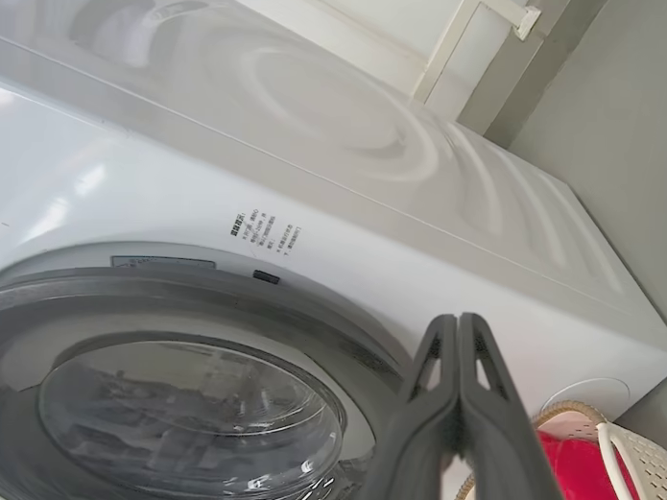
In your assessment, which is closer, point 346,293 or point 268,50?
point 346,293

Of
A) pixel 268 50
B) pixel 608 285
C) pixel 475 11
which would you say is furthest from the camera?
pixel 475 11

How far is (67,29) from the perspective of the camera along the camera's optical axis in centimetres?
46.6

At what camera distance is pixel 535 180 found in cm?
76.2

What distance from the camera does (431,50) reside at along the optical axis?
4.456ft

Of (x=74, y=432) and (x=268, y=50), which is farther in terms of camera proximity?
(x=268, y=50)

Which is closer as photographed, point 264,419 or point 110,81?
point 110,81

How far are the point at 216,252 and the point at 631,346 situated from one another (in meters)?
0.43

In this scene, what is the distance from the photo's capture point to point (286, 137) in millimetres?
475

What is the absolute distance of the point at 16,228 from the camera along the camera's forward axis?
431mm

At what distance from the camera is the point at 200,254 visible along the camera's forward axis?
43.0 centimetres

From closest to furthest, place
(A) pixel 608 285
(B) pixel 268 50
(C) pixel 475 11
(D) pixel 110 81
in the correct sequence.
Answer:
(D) pixel 110 81 < (A) pixel 608 285 < (B) pixel 268 50 < (C) pixel 475 11

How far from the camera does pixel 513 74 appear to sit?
116.5cm

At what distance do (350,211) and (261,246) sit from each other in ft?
0.26

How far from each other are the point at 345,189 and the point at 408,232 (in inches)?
2.77

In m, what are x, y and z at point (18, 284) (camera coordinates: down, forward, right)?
(0.028, 0.403, -0.230)

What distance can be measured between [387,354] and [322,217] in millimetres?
141

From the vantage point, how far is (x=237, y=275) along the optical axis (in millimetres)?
413

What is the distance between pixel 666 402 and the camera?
1.622 ft

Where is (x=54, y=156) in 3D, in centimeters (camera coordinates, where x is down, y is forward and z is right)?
(-6.6, 39.5, -19.7)

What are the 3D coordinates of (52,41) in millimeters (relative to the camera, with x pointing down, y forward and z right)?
(-164, 438, -218)

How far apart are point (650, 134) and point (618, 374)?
458 mm

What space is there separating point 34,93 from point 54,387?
28.0 centimetres
